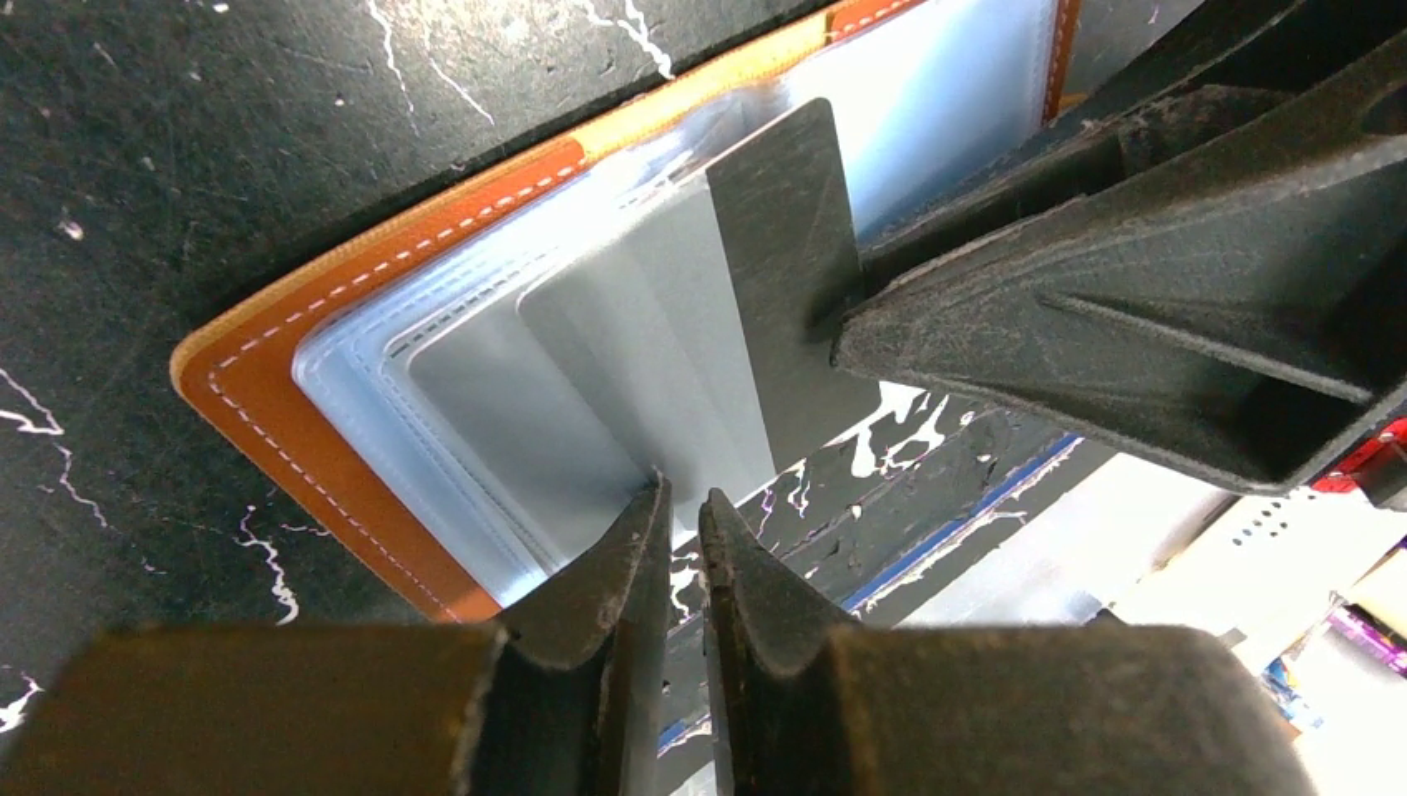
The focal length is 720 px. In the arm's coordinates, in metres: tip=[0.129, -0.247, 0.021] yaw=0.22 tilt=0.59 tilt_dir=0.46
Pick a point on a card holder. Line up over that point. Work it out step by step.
Card holder: at (231, 365)
Going straight down, the gripper lands at: (679, 490)
Offset right in the image ≈ -0.062 m
Offset up in the image ≈ 0.057 m
Image right, in the arm's axes = (cos(yaw), sin(yaw)) = (cos(0.22), sin(0.22)) = (0.976, 0.218)
Image up, in the arm's axes = (-sin(yaw), cos(yaw)) = (-0.218, 0.976)
Move = offset right × image right + offset up × image up = -0.062 × (0.976, 0.218) + 0.057 × (-0.218, 0.976) = (-0.073, 0.042) m
New position = tip + move = (0.129, -0.247) + (-0.073, 0.042) = (0.056, -0.205) m
Length of the move = √((-0.073)² + 0.042²) = 0.084 m
Already lined up (within 0.02 m)? 0.084 ≥ 0.02, so no
